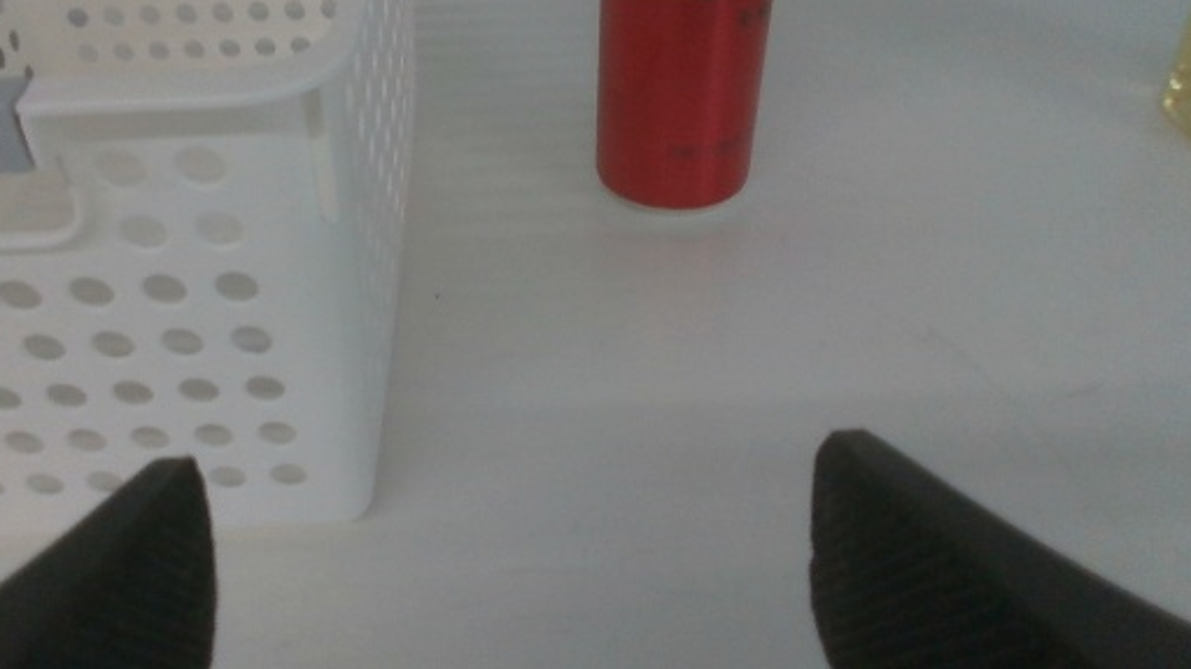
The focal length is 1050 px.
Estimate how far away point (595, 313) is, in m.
0.343
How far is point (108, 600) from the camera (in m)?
0.088
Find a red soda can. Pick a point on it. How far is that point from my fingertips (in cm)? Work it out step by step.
Where the fingertips would meet: pixel (521, 524), depth ≈ 11.9 cm
Red soda can: pixel (693, 17), depth ≈ 32.2 cm
Ahead = object depth - fingertip depth = 32.2 - 11.9 = 20.3 cm
Right of the fingertips ≈ 5.9 cm
Down from the fingertips ≈ -10.2 cm
Straight-line distance = sqrt(ahead^2 + right^2 + down^2) = sqrt(20.3^2 + 5.9^2 + (-10.2)^2) = 23.5 cm
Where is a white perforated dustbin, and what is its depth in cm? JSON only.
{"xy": [208, 297], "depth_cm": 22.0}
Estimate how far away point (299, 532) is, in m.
0.274
